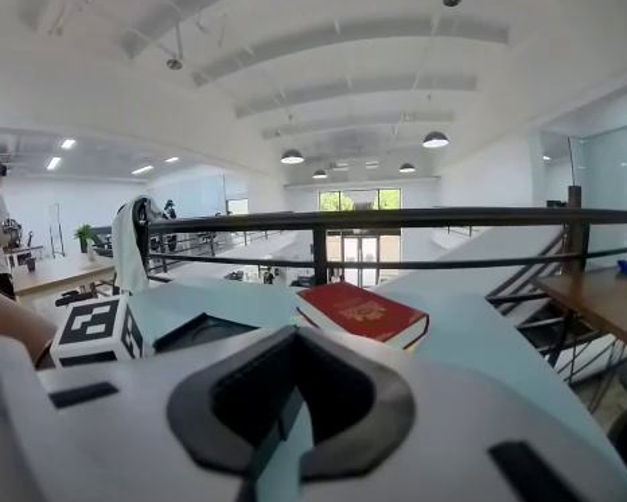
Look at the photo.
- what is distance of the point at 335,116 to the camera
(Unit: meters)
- It's 4.598 meters away.
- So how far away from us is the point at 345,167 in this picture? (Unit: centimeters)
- I'd say 610.3 centimeters.
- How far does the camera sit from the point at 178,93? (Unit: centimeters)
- The point at 178,93 sits about 269.7 centimeters away.
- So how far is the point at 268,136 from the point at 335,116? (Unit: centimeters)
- Around 201.6 centimeters, point to point.
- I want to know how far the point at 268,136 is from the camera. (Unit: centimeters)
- Somewhere near 523.9 centimeters.
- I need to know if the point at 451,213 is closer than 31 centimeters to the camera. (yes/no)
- No.
